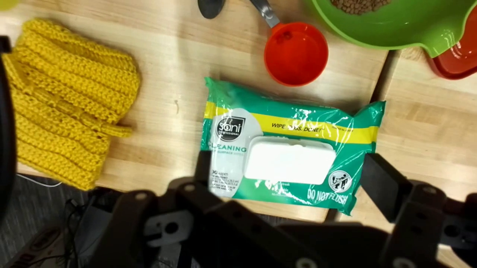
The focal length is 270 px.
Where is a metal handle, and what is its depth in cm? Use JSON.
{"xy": [266, 13], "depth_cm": 31.3}
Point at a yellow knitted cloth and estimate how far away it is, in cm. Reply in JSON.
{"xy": [75, 104], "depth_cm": 35.2}
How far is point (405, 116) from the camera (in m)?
0.39
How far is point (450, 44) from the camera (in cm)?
28.0
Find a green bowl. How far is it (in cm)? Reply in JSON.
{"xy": [403, 29], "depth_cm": 30.8}
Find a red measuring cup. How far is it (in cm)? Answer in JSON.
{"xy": [296, 53], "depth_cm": 34.6}
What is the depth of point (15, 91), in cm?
32.6
